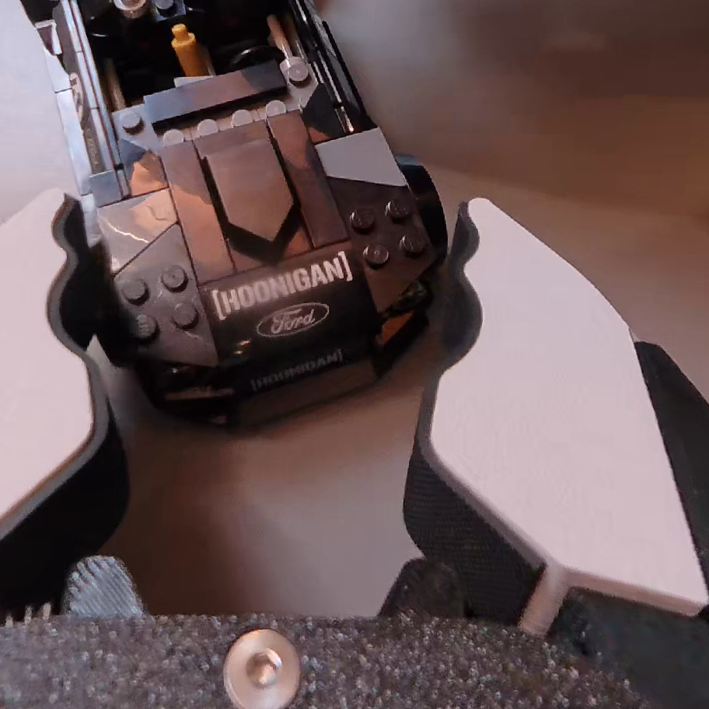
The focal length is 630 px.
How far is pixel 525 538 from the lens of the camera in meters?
0.070

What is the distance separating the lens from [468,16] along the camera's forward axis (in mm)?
175

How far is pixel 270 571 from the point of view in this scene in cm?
14.3

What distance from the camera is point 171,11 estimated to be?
0.444ft

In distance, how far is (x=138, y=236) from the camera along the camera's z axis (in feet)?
0.397

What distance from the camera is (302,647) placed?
0.056m
